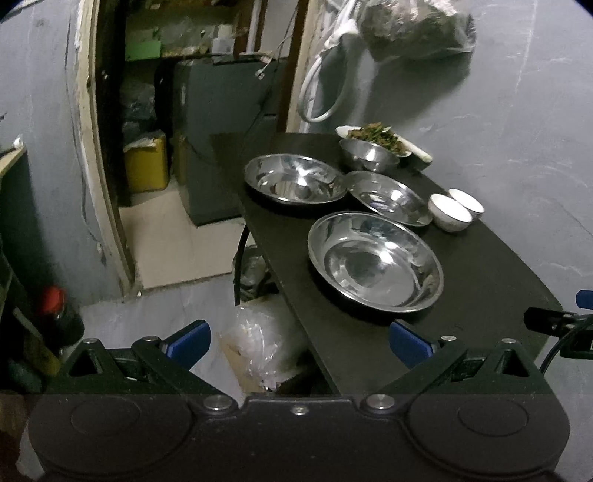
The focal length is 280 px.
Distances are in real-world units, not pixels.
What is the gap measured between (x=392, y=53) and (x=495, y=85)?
25.8 cm

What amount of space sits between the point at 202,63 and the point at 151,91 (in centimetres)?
79.5

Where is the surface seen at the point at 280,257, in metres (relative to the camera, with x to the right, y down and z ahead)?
(-0.023, 0.004, 0.320)

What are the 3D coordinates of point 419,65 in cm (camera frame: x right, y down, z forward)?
(31.8, -50.4, 56.1)

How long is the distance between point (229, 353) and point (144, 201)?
4.535 feet

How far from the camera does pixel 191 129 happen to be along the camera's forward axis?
1.11 meters

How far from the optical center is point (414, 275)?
325 mm

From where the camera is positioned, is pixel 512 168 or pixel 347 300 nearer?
pixel 347 300

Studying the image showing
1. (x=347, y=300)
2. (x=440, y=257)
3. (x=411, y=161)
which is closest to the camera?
(x=347, y=300)

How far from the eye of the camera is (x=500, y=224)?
1.601 feet

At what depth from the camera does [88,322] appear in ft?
3.05

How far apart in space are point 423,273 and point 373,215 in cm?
10.4

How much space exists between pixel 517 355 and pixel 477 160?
1.960 ft

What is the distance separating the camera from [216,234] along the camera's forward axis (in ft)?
4.90

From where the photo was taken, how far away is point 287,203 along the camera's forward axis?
38.4cm

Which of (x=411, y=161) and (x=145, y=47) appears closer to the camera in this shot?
(x=411, y=161)

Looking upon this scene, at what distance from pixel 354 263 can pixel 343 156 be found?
289 millimetres

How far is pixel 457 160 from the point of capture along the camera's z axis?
55.7cm

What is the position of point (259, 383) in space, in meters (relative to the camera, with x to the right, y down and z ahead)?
(-0.100, 0.321, 0.631)

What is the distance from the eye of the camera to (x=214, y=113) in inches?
43.48

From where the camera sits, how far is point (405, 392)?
63 mm

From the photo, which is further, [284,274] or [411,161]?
[411,161]

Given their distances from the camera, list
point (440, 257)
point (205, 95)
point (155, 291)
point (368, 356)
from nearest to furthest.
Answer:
point (368, 356) < point (440, 257) < point (205, 95) < point (155, 291)
